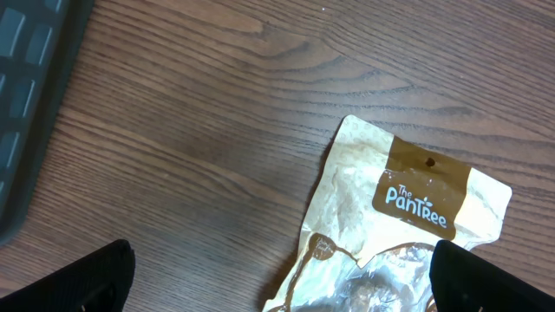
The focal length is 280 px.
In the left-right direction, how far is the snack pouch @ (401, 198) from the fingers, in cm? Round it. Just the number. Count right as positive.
10
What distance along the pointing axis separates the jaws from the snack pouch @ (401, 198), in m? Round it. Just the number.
0.11
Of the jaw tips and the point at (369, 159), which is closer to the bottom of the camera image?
the jaw tips
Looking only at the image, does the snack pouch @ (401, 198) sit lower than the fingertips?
no
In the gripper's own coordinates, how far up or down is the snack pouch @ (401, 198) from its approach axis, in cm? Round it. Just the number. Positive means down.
5
